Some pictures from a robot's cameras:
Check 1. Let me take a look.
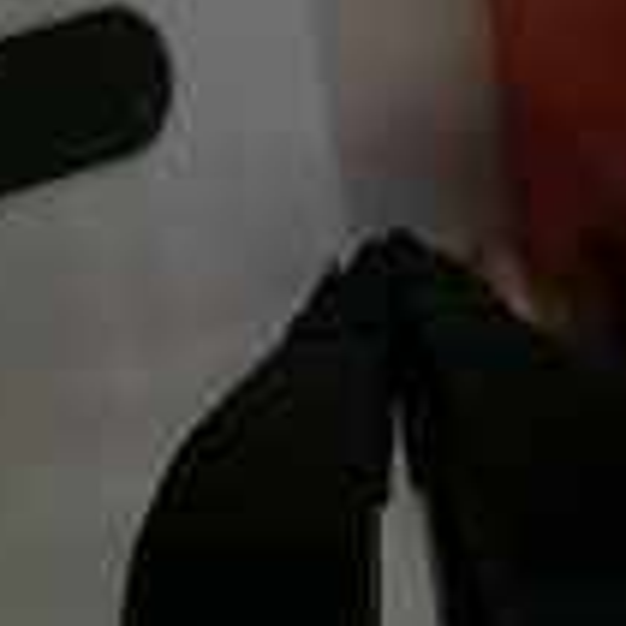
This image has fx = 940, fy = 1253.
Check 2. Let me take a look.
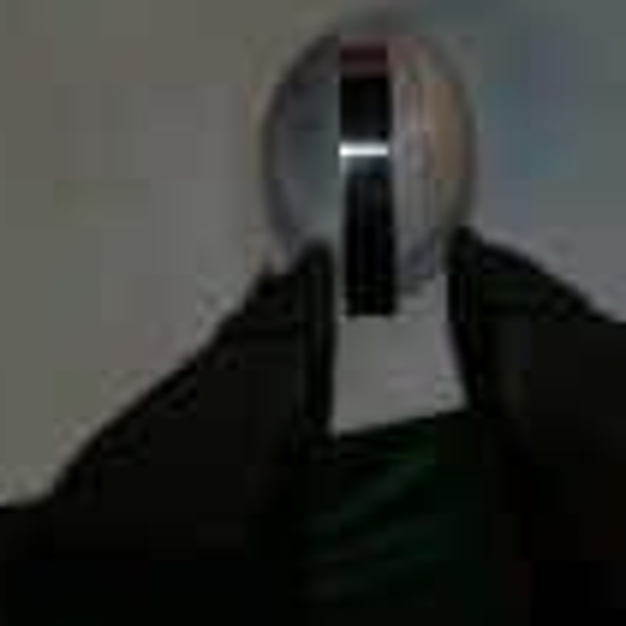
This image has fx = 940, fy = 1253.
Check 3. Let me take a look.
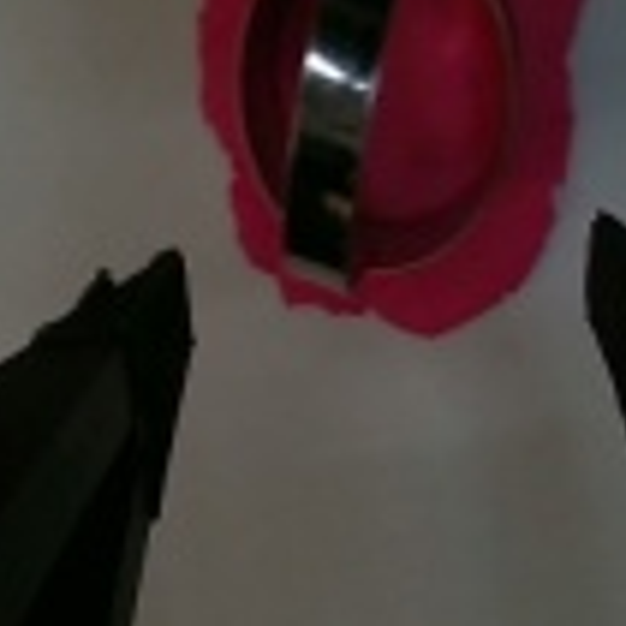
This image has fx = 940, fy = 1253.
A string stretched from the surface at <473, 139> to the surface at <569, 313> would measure 0.04 meters.
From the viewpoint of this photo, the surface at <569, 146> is 0.21 meters away.
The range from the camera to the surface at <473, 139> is 0.20 meters.
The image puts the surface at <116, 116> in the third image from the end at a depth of 0.19 meters.
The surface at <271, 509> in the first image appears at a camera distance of 0.08 meters.
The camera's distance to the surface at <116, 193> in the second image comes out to 0.26 meters.
